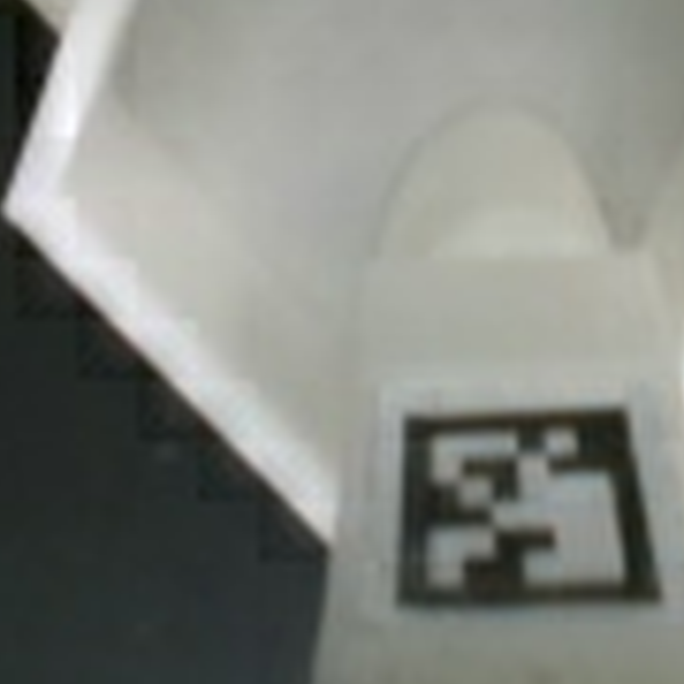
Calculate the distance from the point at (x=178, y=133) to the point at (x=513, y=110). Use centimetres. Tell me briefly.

Best guess: 4.4 cm.

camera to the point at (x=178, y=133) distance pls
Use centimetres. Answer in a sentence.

It's about 15.8 cm away.

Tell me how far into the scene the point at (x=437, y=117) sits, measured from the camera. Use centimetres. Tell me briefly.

Around 15.7 cm.

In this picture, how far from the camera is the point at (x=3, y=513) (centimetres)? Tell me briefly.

Around 17.0 cm.

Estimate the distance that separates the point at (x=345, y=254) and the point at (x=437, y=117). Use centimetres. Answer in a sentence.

The distance is about 1.6 cm.

